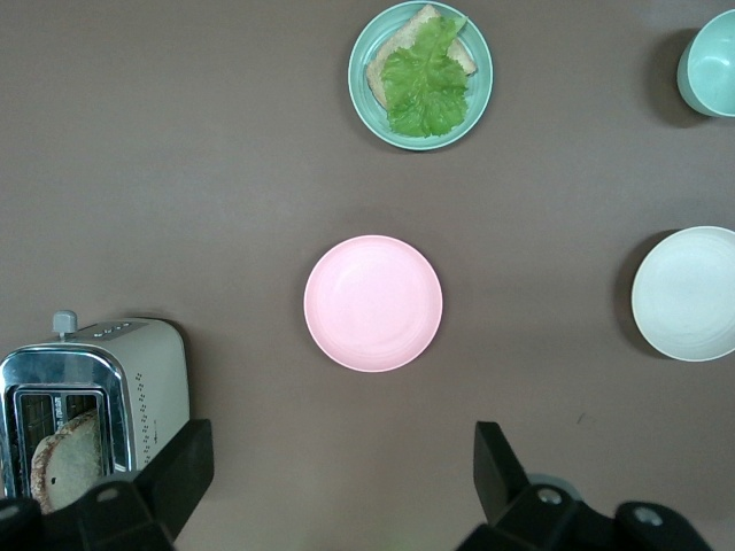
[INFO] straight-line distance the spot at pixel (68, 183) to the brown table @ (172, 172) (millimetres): 156
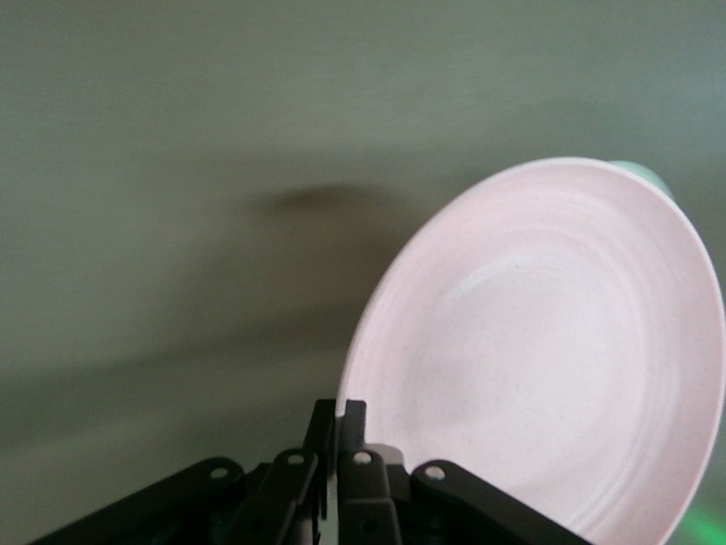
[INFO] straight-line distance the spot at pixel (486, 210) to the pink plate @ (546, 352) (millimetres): 79
